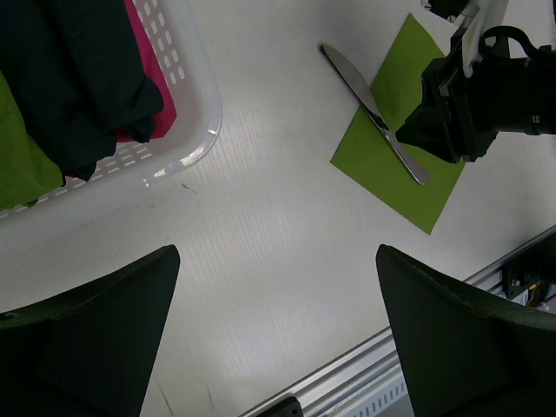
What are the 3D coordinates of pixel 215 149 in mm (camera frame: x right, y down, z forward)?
(-59, -59, 313)

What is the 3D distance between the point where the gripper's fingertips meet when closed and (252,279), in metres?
0.216

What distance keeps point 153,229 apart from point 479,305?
10.73 inches

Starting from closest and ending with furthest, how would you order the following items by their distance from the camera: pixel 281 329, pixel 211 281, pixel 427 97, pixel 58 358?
pixel 58 358, pixel 427 97, pixel 211 281, pixel 281 329

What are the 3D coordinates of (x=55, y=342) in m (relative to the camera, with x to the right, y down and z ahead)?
(-0.046, 0.027, 0.070)

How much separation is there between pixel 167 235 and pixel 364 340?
29.9 centimetres

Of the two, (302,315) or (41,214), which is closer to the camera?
(41,214)

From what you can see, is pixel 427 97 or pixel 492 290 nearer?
pixel 427 97

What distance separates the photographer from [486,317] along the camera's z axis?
2.87 inches

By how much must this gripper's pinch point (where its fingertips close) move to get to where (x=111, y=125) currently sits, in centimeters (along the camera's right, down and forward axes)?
(-8.9, -6.5, 3.4)

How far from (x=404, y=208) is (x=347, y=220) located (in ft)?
0.294

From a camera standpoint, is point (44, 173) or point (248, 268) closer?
point (44, 173)

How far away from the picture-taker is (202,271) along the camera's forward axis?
1.085 ft

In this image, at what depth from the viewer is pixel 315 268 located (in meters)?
0.391

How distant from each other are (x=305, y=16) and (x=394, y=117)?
154mm

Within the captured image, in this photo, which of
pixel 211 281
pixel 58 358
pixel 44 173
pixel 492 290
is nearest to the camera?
pixel 58 358

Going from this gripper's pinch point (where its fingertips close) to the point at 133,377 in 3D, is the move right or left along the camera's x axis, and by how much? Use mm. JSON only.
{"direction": "left", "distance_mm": 44}

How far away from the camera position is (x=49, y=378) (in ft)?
0.224

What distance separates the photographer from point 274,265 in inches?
14.38

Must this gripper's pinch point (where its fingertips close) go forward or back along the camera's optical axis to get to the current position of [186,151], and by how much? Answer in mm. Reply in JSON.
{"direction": "forward", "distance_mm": 52}

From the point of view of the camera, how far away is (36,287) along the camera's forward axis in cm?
27.0

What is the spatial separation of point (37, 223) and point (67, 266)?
0.387 ft

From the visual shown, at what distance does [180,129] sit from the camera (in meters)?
0.212

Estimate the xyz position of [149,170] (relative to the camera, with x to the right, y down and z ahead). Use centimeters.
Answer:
(-7.5, -2.5, 19.6)

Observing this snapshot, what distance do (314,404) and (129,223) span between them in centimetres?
32.5

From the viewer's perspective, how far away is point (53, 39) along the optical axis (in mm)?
174

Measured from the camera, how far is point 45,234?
17.9 cm
